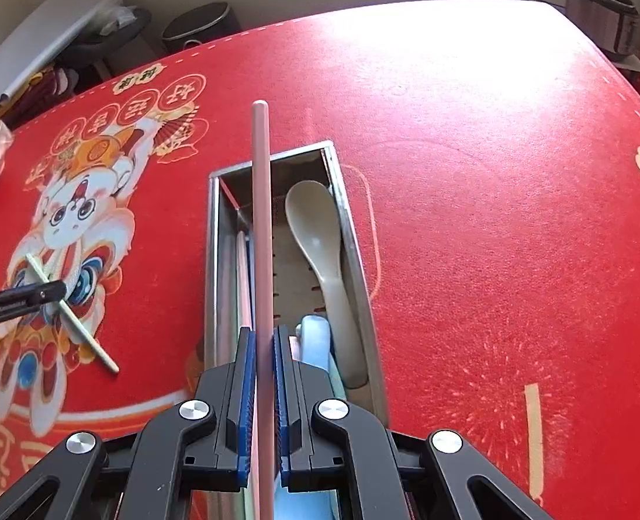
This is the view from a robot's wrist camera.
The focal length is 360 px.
**From the viewpoint of this shot, is the spot at column 480, row 167 under 16 centimetres away?**
No.

**Distance of the spot at column 509, row 167 from the lens? Use cm.**
26.6 centimetres.

**From the camera, how far is the spot at column 245, row 354? Use cm.**
10.1 centimetres.

**Let me know the depth of the spot at column 284, row 49. Use cm.**
41.7 centimetres.

**In terms of depth, which comes first from the camera: the spot at column 419, row 16 or the spot at column 401, row 304?**
The spot at column 401, row 304.

**What distance separates the spot at column 137, row 134 from the camera? Use cm.**
39.2 centimetres.

**Distance from the spot at column 245, row 354 to the spot at column 284, row 49? Use cm.**
43.9 centimetres.

